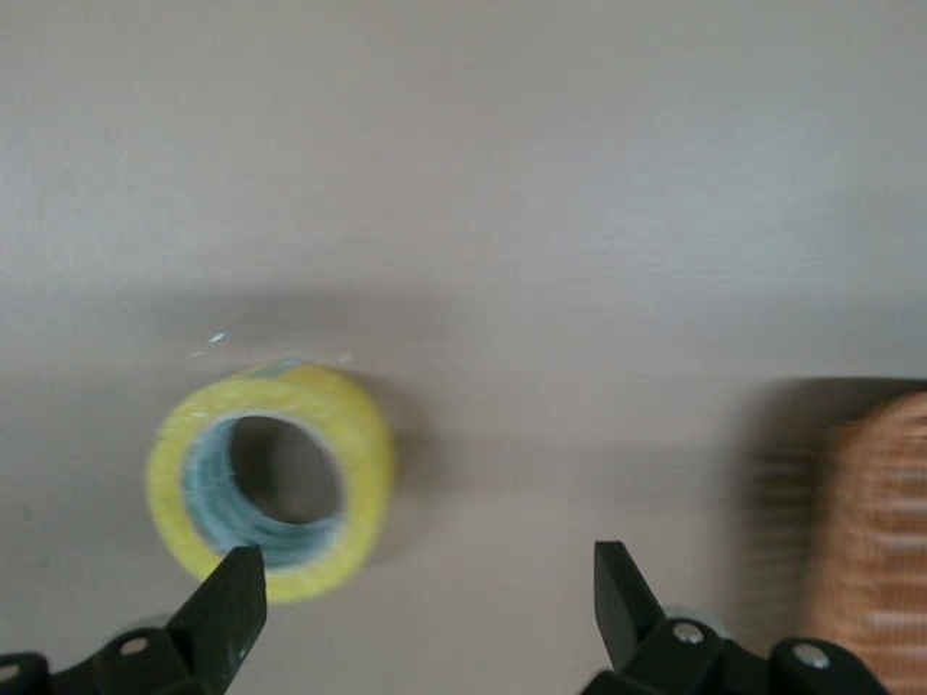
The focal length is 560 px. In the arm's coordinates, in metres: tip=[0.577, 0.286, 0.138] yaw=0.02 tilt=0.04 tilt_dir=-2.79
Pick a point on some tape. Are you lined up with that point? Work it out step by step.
Tape: at (204, 517)
Where the gripper would land: (453, 429)
Error right in the picture ≈ -0.122 m
Error up in the picture ≈ -0.035 m
Picture right, in the arm's axes = (cos(yaw), sin(yaw)) = (cos(0.02), sin(0.02)) = (1.000, 0.020)
Picture up, in the arm's axes = (-sin(yaw), cos(yaw)) = (-0.020, 1.000)
Move = error right × picture right + error up × picture up = -0.122 × (1.000, 0.020) + (-0.035) × (-0.020, 1.000) = (-0.121, -0.037) m
Goal = tip + move = (0.577, 0.286) + (-0.121, -0.037) = (0.456, 0.249) m
Length of the move = √((-0.121)² + (-0.037)²) = 0.127 m
Lined up (within 0.02 m)? 0.127 ≥ 0.02, so no
